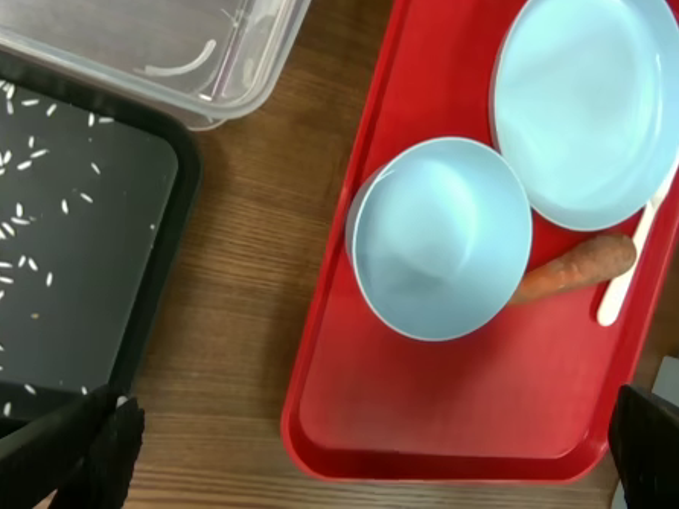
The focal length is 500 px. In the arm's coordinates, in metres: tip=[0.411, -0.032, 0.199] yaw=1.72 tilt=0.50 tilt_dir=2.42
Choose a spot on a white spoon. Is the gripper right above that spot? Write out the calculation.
White spoon: pixel (612, 300)
Spot straight below the gripper: (235, 244)
Error right in the image ~ 0.298 m
Error up in the image ~ -0.061 m
Image right, in the arm's axes = (cos(yaw), sin(yaw)) = (cos(1.72), sin(1.72)) = (-0.149, 0.989)
Image up, in the arm's axes = (-sin(yaw), cos(yaw)) = (-0.989, -0.149)
Move = error right * image right + error up * image up = 0.298 * (-0.149, 0.989) + (-0.061) * (-0.989, -0.149) = (0.016, 0.304) m
Goal = tip + move = (0.411, -0.032) + (0.016, 0.304) = (0.427, 0.272) m
Length of the move = sqrt(0.016**2 + 0.304**2) = 0.304 m
Lined up (within 0.02 m)? 0.304 >= 0.02, so no
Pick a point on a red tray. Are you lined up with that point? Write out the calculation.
Red tray: pixel (481, 407)
Spot straight below the gripper: (235, 244)
Error right in the image ~ 0.180 m
Error up in the image ~ -0.136 m
Image right, in the arm's axes = (cos(yaw), sin(yaw)) = (cos(1.72), sin(1.72)) = (-0.149, 0.989)
Image up, in the arm's axes = (-sin(yaw), cos(yaw)) = (-0.989, -0.149)
Move = error right * image right + error up * image up = 0.180 * (-0.149, 0.989) + (-0.136) * (-0.989, -0.149) = (0.108, 0.198) m
Goal = tip + move = (0.411, -0.032) + (0.108, 0.198) = (0.519, 0.166) m
Length of the move = sqrt(0.108**2 + 0.198**2) = 0.226 m
Lined up (within 0.02 m)? 0.226 >= 0.02, so no
